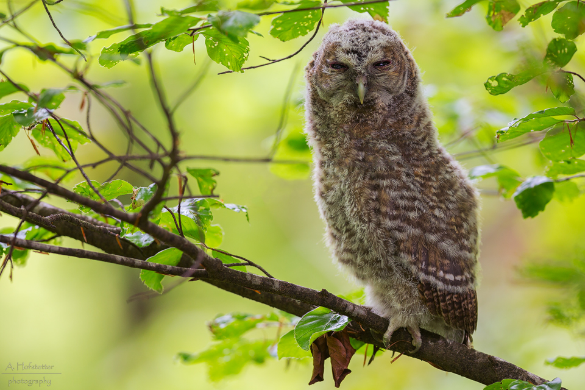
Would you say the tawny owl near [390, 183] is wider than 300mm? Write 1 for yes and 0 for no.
0

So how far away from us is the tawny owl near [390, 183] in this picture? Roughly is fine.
About 495mm from the camera.

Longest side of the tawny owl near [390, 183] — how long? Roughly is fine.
around 302mm

